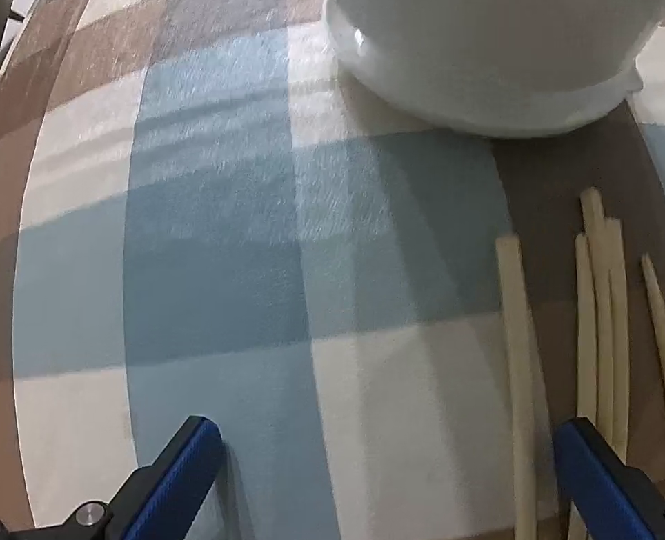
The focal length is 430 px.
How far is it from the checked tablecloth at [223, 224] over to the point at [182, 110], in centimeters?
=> About 5.5 cm.
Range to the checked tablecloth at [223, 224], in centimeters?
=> About 13.2 cm.
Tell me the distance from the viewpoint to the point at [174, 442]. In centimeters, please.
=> About 9.7 cm.
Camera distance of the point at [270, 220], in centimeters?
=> About 13.0 cm.
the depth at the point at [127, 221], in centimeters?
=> About 13.8 cm.
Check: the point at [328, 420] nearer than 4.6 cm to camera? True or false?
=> False.
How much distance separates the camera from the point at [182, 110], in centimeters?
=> About 14.8 cm.
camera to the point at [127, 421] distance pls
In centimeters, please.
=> About 11.9 cm.
